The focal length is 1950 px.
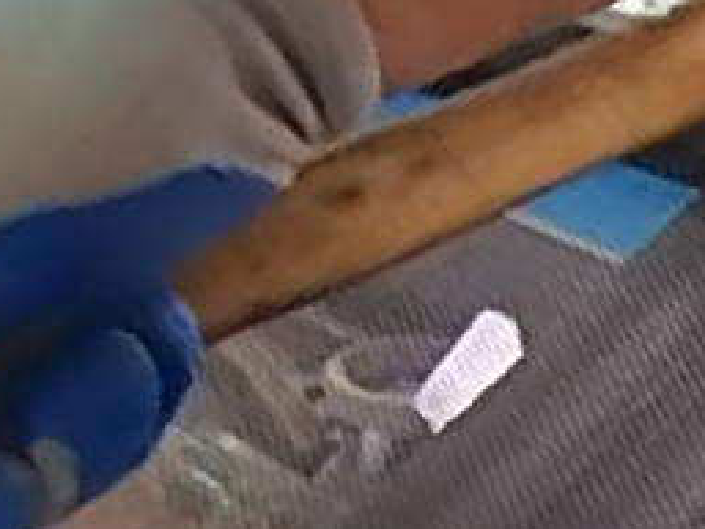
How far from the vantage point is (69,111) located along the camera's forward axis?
269 millimetres

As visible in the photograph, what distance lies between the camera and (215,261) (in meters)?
0.322

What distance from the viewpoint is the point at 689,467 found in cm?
43.0

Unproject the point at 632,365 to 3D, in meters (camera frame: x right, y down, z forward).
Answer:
(0.063, 0.023, 0.450)

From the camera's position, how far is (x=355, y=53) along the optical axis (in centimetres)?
30.9

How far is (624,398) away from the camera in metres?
0.444

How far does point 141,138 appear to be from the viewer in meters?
0.274

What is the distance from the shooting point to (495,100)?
1.195 feet

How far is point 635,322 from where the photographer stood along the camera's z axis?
459 millimetres

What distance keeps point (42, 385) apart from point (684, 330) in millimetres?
205

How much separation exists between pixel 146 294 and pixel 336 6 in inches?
2.07

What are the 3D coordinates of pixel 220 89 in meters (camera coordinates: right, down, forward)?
(-0.019, -0.025, 0.285)

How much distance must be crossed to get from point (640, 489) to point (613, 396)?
0.028 meters

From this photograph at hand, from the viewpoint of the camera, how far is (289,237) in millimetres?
331

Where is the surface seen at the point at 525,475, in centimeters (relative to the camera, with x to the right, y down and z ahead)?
(3.7, 4.5, 42.3)

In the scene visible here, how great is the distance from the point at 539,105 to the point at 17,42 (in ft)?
0.401
